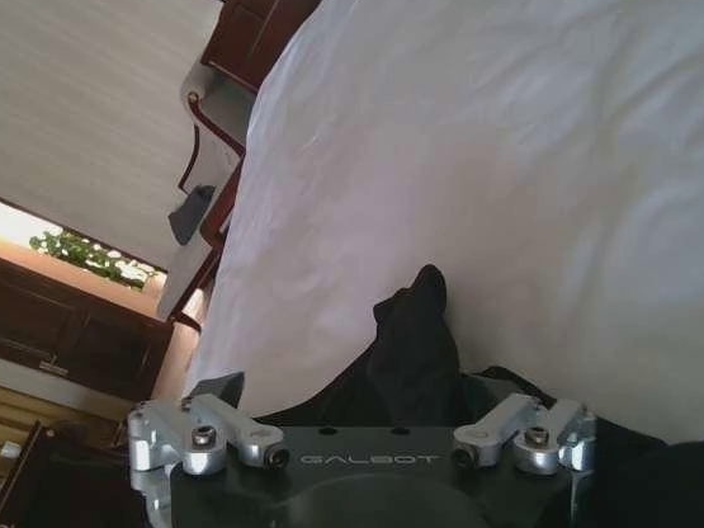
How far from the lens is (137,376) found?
4.446 m

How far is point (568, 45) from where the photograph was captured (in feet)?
0.967

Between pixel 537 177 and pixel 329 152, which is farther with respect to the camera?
pixel 329 152

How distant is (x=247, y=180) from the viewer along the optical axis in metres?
1.018

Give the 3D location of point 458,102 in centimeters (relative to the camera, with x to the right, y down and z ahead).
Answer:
(7.8, -11.9, 37.1)

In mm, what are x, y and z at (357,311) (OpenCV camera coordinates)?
(3, 36, 372)

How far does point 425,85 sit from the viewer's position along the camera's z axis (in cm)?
42.7

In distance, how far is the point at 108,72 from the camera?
3.183 meters

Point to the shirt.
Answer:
(411, 342)

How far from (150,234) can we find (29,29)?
1640 mm

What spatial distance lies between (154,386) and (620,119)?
15.743ft

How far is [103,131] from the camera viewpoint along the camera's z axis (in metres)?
3.439

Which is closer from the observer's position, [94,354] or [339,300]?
[339,300]

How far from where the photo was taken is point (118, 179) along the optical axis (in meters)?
3.697

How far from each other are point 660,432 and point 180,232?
3718 mm

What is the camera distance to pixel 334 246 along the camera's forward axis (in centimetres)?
44.9

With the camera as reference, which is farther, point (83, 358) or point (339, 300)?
point (83, 358)

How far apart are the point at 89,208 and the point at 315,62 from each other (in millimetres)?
3601
